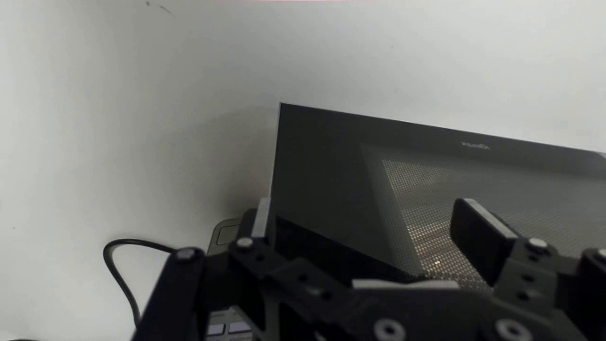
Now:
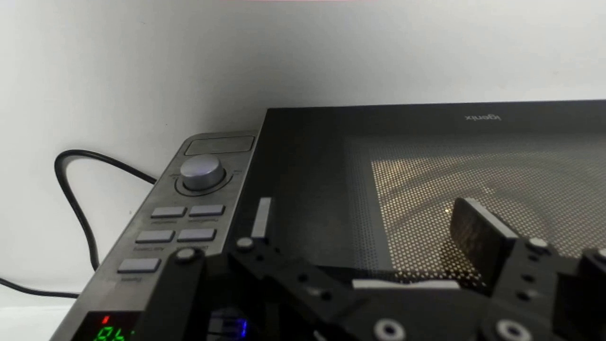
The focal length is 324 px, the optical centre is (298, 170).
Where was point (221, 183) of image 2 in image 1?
hidden
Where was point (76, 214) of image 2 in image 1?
[122, 289]
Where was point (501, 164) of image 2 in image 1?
hidden
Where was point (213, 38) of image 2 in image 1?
[230, 149]
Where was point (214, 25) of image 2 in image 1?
[230, 141]
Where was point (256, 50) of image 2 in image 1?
[265, 154]
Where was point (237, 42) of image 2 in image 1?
[250, 151]
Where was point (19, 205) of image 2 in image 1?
[71, 286]
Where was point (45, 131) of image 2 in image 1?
[94, 229]
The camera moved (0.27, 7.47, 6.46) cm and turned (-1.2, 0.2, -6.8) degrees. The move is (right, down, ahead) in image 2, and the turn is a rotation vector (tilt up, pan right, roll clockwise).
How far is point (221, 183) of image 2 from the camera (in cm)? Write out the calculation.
Same point in image 1: hidden, so can't triangulate
Depth by eye ≈ 24.0 cm
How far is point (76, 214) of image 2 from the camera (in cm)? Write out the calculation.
Same point in image 1: (122, 289)
Lens distortion: small
Without the rotation = (122, 289) rotated by (1.2, -0.2, 6.8) degrees = (109, 260)
Disparity in y = 260 - 214 = 46 px
Pixels from centre = 260 - 170 = 90 px
Depth = (focal length · move down - pixels from centre · move ahead) / disparity = (324 · 7.47 - 90 · 6.46) / 46 = (2420.28 - 581.4) / 46 = 1838.88 / 46 = 40.0 cm
